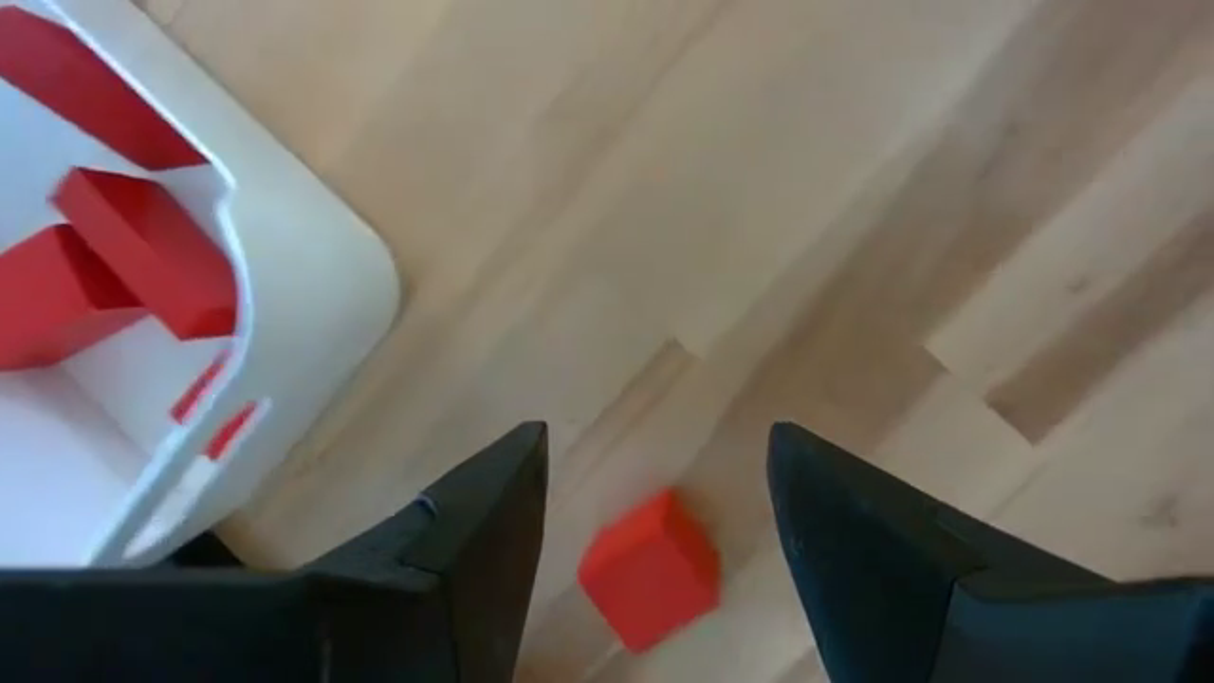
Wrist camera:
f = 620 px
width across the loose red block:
43 millimeters
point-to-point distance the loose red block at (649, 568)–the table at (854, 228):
115 millimeters
